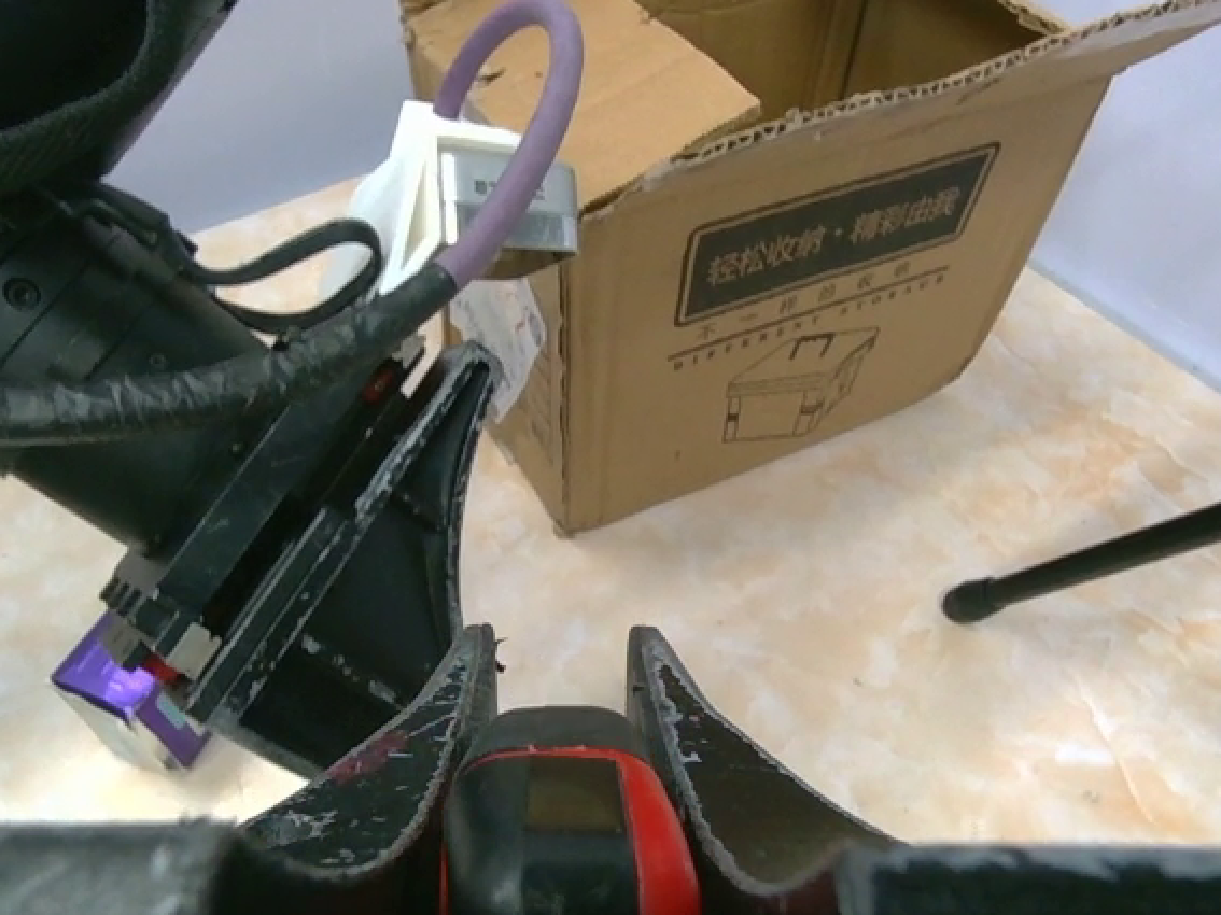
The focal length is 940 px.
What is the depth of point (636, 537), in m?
0.44
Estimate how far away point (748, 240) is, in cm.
33.9
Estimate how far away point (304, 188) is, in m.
0.64
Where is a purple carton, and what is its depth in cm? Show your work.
Position in the image: (119, 698)
Endpoints: (76, 646), (181, 767)
Size in pixels = sqrt((181 - 76)^2 + (767 - 646)^2) = 160 px
True size ≈ 5.9 cm
Depth = focal length * true size / size in pixels = 940 * 5.9 / 160 = 34.7 cm
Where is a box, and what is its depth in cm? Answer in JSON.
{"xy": [703, 296], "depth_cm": 35.2}
